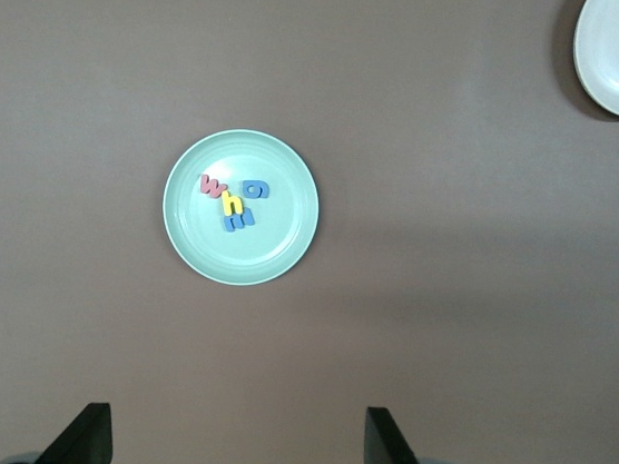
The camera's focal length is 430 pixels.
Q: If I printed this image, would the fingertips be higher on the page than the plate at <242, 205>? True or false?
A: False
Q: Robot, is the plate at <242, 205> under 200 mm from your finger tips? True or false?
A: False
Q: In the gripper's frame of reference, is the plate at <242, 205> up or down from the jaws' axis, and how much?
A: Up 105 mm
